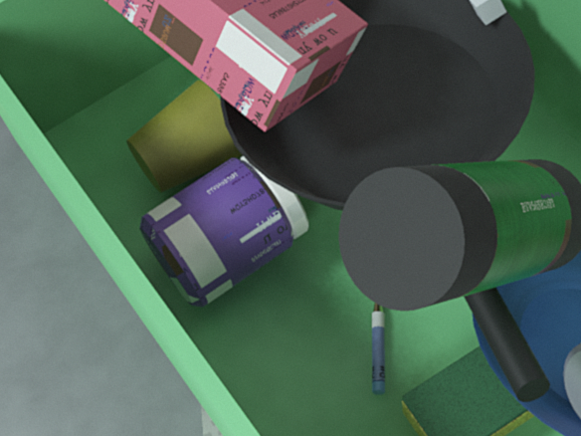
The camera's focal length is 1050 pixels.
The vector from the pen at column 378, row 350 to the spot at column 156, row 171 has a length of 232 millimetres.
Taking depth into account, the sponge at column 463, row 410 and the cup at column 183, row 139 are 312 millimetres apart.
The spot at column 9, row 8 lies at roughly 827 millimetres from the camera.
The depth of the pen at column 378, row 350 is 818 millimetres.
The estimated distance from the spot at column 431, row 59 to the spot at column 9, row 8 is 337 millimetres.
